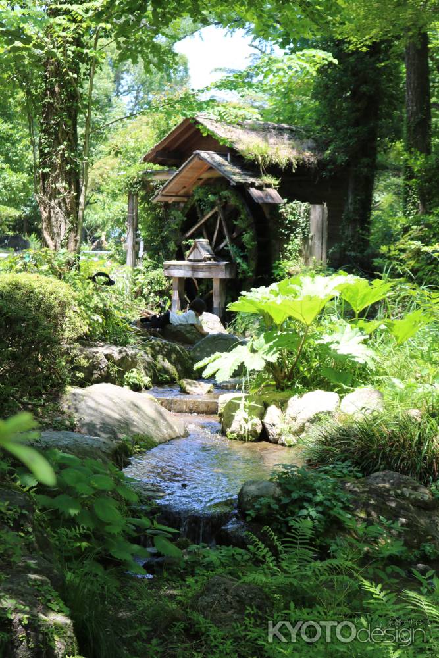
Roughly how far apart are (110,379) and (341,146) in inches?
450

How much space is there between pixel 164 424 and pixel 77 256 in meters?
3.16

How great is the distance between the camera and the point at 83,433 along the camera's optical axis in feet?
18.1

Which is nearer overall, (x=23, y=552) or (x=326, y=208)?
(x=23, y=552)

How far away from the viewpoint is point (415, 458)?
4.96 m

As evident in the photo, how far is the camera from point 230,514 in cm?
445

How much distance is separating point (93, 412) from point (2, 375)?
0.97m

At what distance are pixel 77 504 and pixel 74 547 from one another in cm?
24

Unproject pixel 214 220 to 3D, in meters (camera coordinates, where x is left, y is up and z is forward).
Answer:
(0.16, 3.31, 18.20)

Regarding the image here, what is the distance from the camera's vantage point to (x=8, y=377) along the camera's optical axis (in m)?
5.36

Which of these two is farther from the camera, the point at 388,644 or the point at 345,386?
the point at 345,386

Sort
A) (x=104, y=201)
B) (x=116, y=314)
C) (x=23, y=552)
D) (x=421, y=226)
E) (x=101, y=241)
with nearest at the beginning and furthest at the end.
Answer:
(x=23, y=552)
(x=116, y=314)
(x=421, y=226)
(x=104, y=201)
(x=101, y=241)

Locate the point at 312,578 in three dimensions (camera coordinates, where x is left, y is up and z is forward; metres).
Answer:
(-0.48, -1.28, 3.08)

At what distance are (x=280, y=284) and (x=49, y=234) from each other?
3778mm

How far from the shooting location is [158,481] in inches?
205

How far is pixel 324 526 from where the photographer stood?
410 cm

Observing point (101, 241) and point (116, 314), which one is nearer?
point (116, 314)

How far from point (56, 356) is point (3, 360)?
28.4 inches

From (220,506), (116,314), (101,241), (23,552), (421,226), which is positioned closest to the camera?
(23,552)

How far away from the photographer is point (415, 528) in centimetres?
414

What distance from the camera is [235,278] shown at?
55.1ft

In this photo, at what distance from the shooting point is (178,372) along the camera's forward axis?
9453 mm

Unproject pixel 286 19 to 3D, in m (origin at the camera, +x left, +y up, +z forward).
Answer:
(-0.72, 3.32, 6.44)
